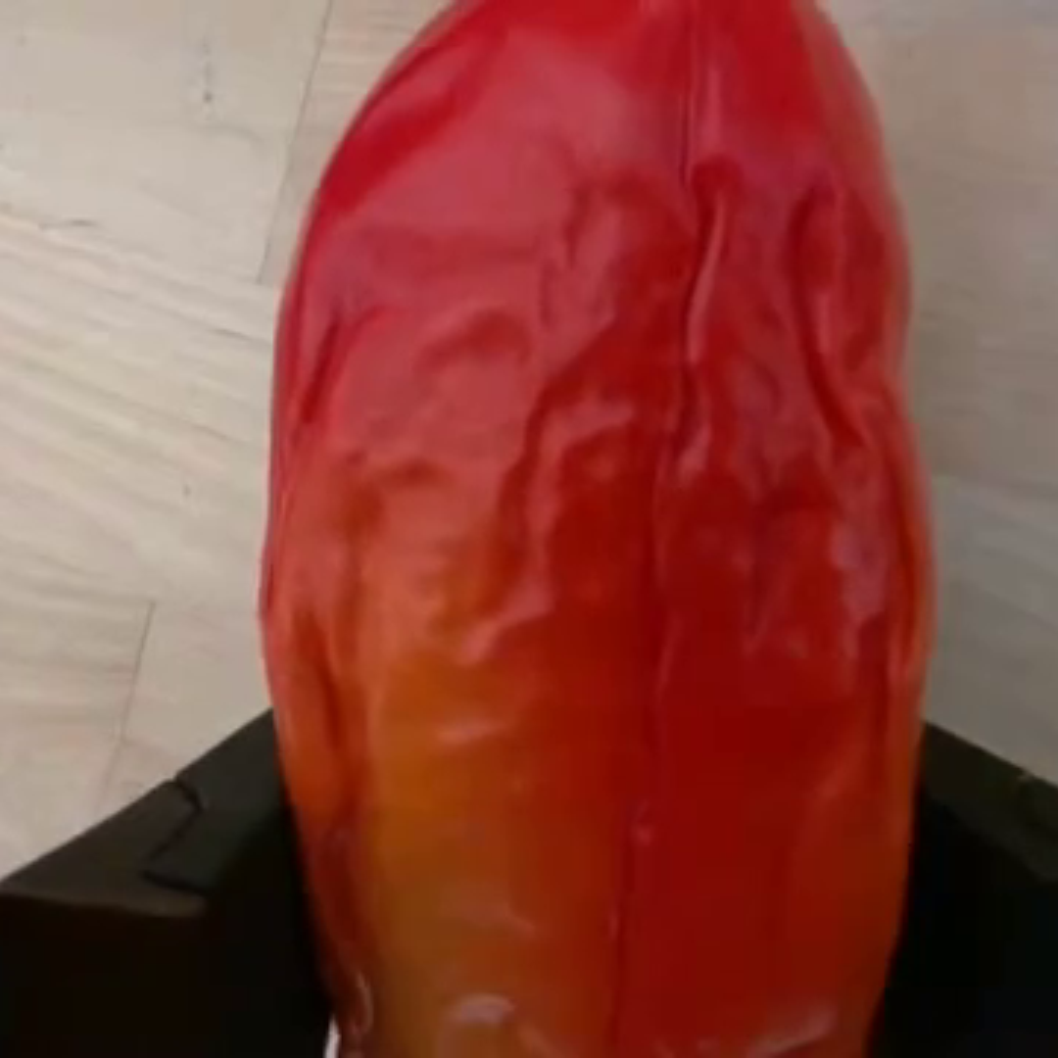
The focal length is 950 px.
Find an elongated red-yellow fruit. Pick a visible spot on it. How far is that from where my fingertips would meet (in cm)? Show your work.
Where the fingertips would meet: pixel (558, 694), depth ≈ 10.9 cm
Elongated red-yellow fruit: pixel (595, 603), depth ≈ 6.1 cm
Forward = object depth - fingertip depth = 6.1 - 10.9 = -4.8 cm
Right of the fingertips ≈ -0.2 cm
Down from the fingertips ≈ -1.4 cm
Straight-line distance = √(forward² + right² + down²) = √((-4.8)² + (-0.2)² + (-1.4)²) = 5.0 cm
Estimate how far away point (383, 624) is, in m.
0.064
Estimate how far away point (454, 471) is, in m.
0.062
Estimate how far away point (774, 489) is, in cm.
6.0
